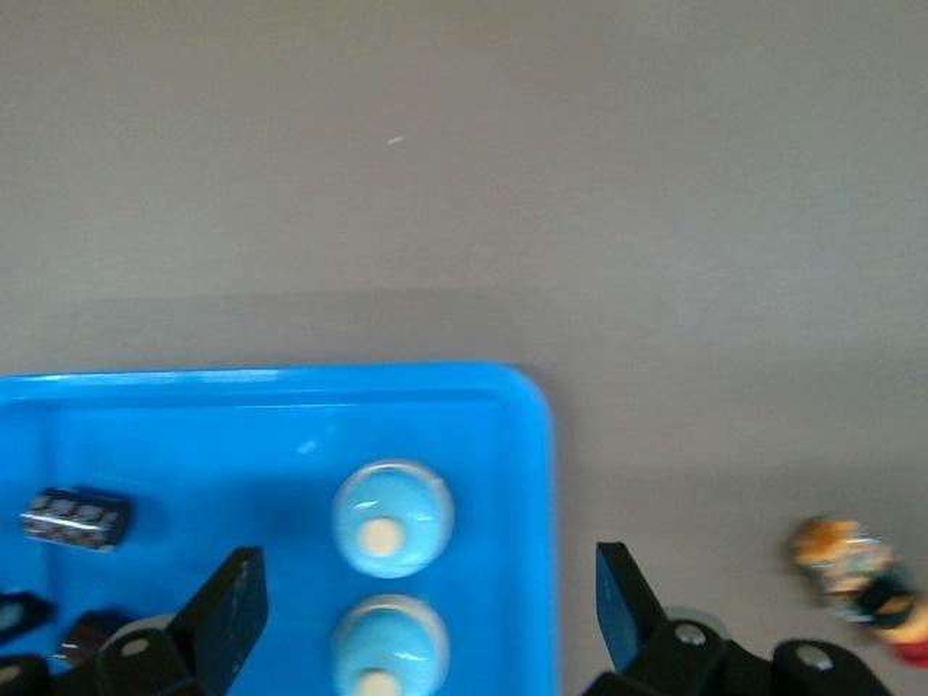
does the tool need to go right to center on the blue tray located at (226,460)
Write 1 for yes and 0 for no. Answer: 0
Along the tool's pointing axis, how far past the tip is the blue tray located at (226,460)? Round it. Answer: Around 17 cm to go.
